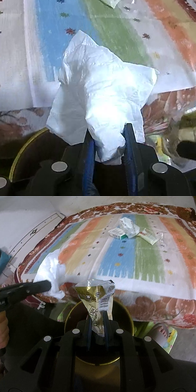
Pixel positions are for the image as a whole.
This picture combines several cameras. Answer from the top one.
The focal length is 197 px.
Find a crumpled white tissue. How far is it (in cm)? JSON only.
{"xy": [104, 95], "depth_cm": 10.7}
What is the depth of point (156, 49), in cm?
45.3
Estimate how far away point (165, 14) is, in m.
0.585
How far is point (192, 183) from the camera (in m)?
0.069
